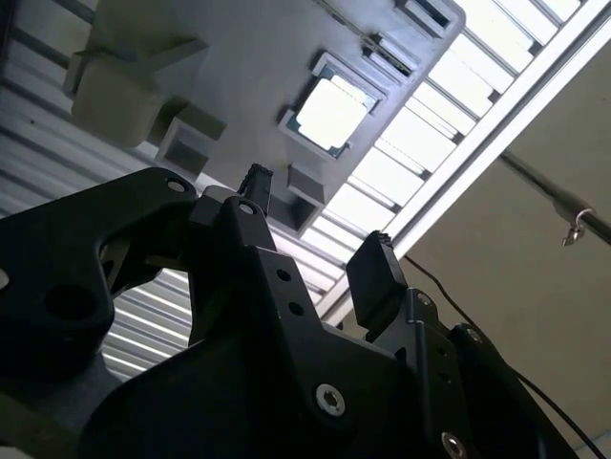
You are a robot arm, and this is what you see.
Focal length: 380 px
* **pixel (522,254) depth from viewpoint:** 138.2 centimeters
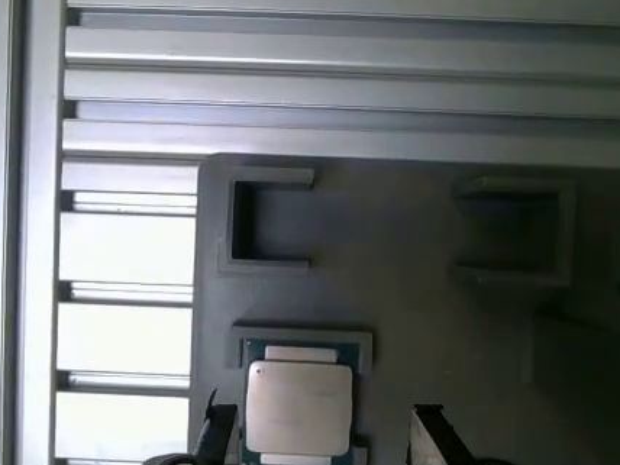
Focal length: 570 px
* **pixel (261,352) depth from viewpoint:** 22.8 centimeters
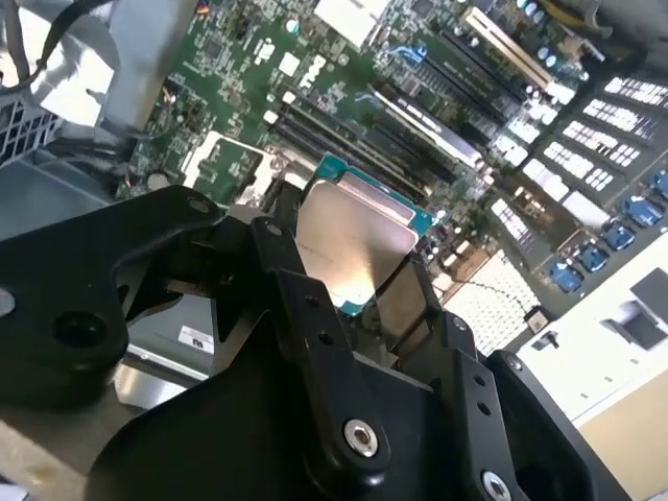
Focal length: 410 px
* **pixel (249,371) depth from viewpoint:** 7.5 centimeters
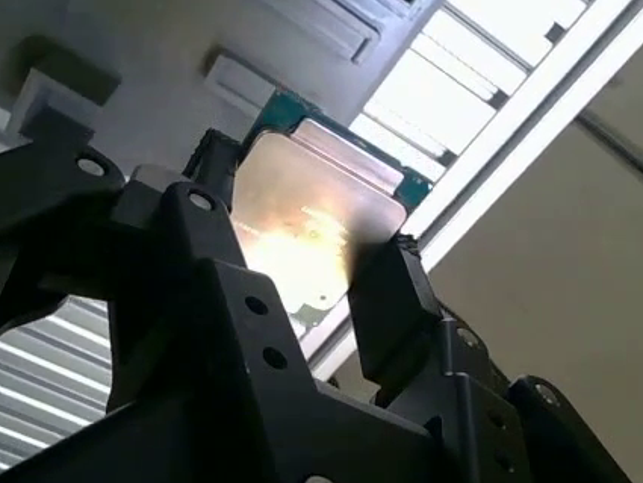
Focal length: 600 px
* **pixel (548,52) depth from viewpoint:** 30.0 centimeters
